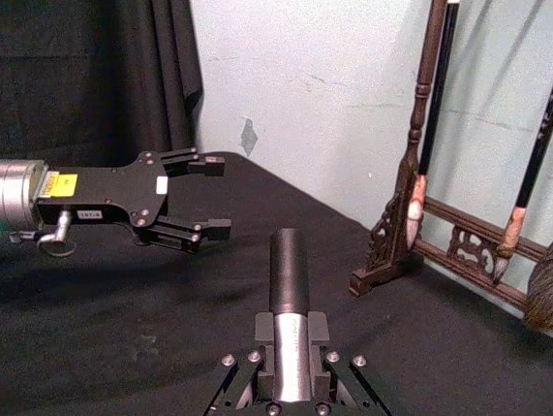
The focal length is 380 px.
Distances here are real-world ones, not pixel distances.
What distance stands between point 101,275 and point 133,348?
12.6cm

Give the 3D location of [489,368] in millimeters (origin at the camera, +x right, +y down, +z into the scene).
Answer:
(174, 131, 312)

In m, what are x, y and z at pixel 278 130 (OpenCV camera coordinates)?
(0.003, -0.136, 0.668)

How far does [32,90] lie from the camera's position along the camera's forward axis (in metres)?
0.771

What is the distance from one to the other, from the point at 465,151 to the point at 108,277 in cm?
39.7

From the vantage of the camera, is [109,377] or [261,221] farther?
[261,221]

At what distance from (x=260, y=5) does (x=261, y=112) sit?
18.0 centimetres

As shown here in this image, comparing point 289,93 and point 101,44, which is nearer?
point 289,93

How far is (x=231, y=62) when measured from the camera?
29.98 inches

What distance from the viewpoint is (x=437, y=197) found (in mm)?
418

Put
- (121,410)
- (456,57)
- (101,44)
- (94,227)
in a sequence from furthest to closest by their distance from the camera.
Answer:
(101,44) > (94,227) > (456,57) > (121,410)

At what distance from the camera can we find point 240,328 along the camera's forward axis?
352 millimetres

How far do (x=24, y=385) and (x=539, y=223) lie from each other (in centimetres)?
44.4

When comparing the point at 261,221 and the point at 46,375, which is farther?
the point at 261,221

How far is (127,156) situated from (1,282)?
0.574 meters

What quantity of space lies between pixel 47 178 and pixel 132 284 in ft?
0.503

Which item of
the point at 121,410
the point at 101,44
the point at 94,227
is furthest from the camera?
the point at 101,44

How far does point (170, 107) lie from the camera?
90.6cm

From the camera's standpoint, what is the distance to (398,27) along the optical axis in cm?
41.2

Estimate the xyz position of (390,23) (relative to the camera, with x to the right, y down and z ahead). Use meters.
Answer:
(0.127, -0.205, 0.420)

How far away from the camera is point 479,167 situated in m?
0.368

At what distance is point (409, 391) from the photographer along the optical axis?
292 mm

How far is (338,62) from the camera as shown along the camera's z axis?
50.3 cm
